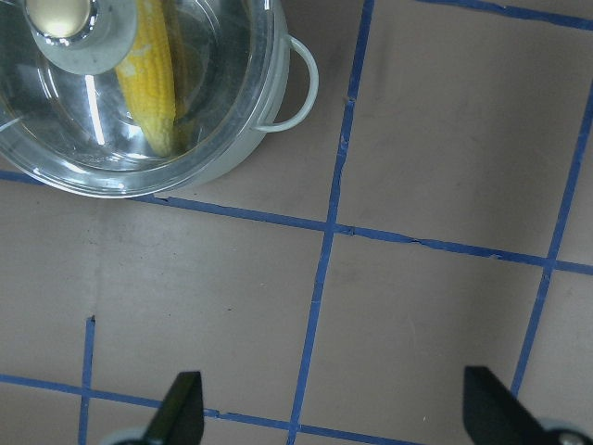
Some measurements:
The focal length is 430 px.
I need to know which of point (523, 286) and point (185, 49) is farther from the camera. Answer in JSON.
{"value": "point (523, 286)"}
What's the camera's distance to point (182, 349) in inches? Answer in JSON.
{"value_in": 19.3}
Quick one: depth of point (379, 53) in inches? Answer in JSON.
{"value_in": 16.9}
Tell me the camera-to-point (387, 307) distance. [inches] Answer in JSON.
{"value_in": 18.6}
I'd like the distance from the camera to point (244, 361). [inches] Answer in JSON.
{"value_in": 19.3}
